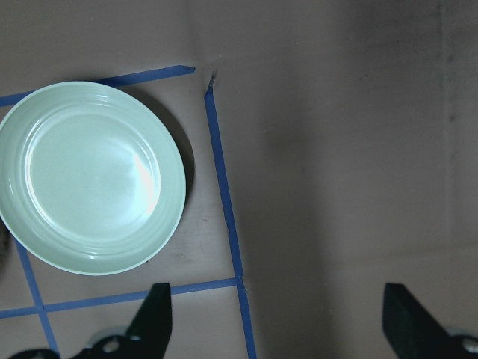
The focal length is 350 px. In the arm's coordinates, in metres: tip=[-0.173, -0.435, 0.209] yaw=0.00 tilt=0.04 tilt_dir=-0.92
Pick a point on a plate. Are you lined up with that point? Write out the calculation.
Plate: at (93, 182)
Where the gripper would land: (249, 205)
Gap right in the image ~ -0.165 m
Gap up in the image ~ 0.029 m
Image right, in the arm's axes = (cos(yaw), sin(yaw)) = (cos(0.00), sin(0.00)) = (1.000, 0.000)
Image up, in the arm's axes = (-sin(yaw), cos(yaw)) = (0.000, 1.000)
Move = gap right * image right + gap up * image up = -0.165 * (1.000, 0.000) + 0.029 * (0.000, 1.000) = (-0.165, 0.029) m
Goal = tip + move = (-0.173, -0.435) + (-0.165, 0.029) = (-0.338, -0.406) m
Length of the move = sqrt((-0.165)**2 + 0.029**2) = 0.168 m
Lined up (within 0.02 m)? 0.168 >= 0.02, so no
